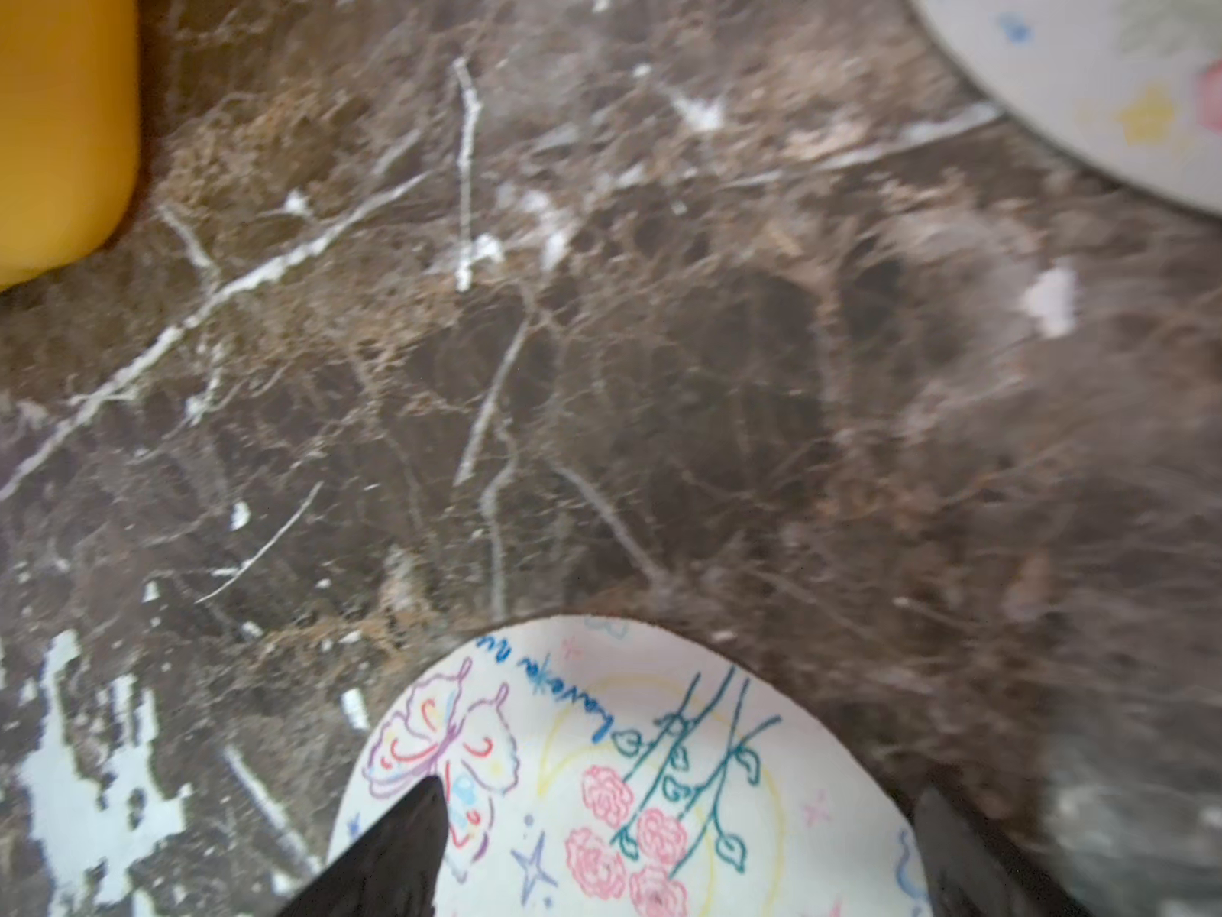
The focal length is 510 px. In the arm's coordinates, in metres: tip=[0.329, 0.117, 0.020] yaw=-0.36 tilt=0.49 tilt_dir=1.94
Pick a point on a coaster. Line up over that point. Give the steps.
Coaster: pixel (654, 791)
Going straight down, the gripper lands at: (723, 709)
Error right in the picture ≈ -0.015 m
Error up in the picture ≈ -0.021 m
Picture right, in the arm's axes = (cos(yaw), sin(yaw)) = (cos(-0.36), sin(-0.36)) = (0.936, -0.352)
Picture up, in the arm's axes = (-sin(yaw), cos(yaw)) = (0.352, 0.936)
Move = error right × picture right + error up × picture up = -0.015 × (0.936, -0.352) + (-0.021) × (0.352, 0.936) = (-0.021, -0.014) m
Target = tip + move = (0.329, 0.117) + (-0.021, -0.014) = (0.308, 0.103) m
Distance to move = √((-0.021)² + (-0.014)²) = 0.025 m
Already lined up (within 0.02 m)? 0.025 ≥ 0.02, so no
